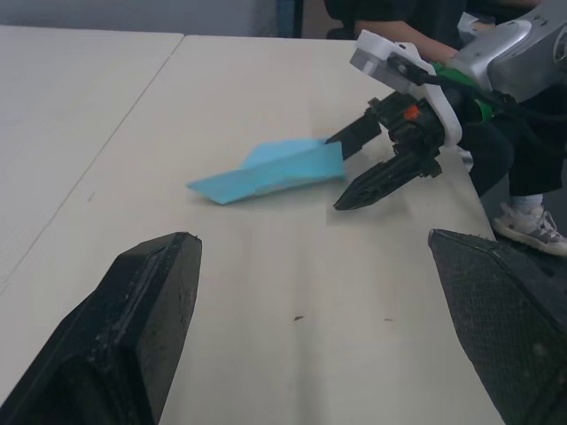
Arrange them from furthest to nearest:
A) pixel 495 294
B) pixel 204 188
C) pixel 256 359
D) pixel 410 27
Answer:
pixel 410 27 → pixel 204 188 → pixel 256 359 → pixel 495 294

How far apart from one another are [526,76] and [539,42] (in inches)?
0.89

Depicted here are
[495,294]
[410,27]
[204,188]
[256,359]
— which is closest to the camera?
[495,294]

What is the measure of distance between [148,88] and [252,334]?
38.8cm

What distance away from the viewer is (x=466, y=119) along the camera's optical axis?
26.4 centimetres

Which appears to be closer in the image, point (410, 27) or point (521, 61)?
point (521, 61)

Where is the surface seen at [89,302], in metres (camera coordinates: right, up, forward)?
(-0.034, -0.016, 0.061)

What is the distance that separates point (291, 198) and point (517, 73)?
0.642 ft

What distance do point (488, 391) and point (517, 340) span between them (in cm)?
1.8

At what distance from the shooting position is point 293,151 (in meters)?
0.335

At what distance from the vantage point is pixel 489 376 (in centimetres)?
7.3

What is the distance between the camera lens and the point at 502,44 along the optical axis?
256 millimetres

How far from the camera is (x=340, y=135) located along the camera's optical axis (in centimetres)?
32.1

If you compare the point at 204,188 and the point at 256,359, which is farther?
the point at 204,188

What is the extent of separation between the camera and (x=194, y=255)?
94 mm

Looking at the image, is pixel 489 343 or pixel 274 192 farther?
pixel 274 192

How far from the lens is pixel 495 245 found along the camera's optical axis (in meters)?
0.076

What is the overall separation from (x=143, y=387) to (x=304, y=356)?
0.172 meters

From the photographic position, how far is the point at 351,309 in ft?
0.784

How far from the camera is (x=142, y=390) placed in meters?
0.060

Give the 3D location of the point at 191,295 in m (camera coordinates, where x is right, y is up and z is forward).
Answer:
(-0.025, -0.022, 0.093)

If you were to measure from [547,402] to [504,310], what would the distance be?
16 mm

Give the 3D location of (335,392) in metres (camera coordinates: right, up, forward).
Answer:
(0.030, -0.106, 0.202)
